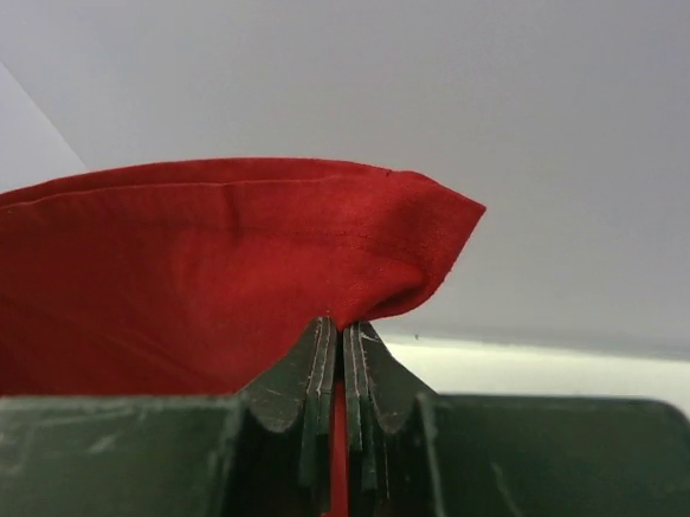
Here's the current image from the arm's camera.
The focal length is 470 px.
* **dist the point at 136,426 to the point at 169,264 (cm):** 16
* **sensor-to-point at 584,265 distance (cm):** 62
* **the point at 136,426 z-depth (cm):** 3
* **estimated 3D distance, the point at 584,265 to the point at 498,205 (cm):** 15
